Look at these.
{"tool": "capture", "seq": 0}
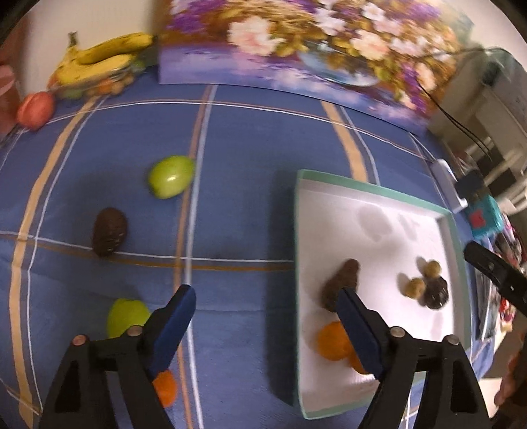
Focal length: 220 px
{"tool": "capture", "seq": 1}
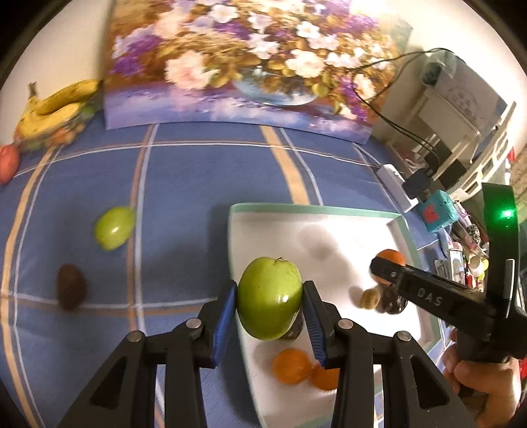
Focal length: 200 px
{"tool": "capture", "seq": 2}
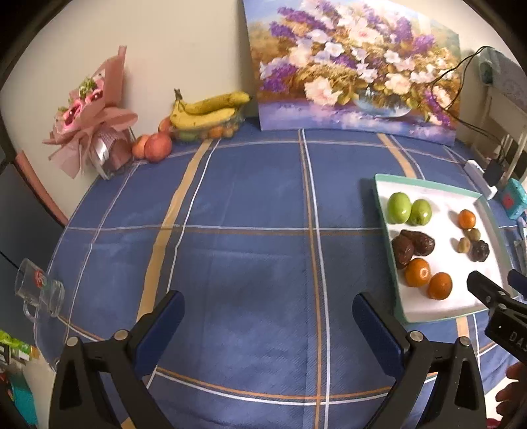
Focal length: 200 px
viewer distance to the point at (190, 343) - 19.6cm
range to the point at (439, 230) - 23.7cm
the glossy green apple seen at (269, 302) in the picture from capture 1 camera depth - 10.1cm
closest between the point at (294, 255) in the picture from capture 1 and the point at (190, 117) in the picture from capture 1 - The point at (294, 255) in the picture from capture 1
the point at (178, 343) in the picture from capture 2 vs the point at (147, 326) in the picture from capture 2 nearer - The point at (147, 326) in the picture from capture 2
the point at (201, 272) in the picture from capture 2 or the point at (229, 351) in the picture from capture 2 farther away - The point at (201, 272) in the picture from capture 2
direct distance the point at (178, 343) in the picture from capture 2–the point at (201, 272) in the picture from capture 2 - 9.7cm
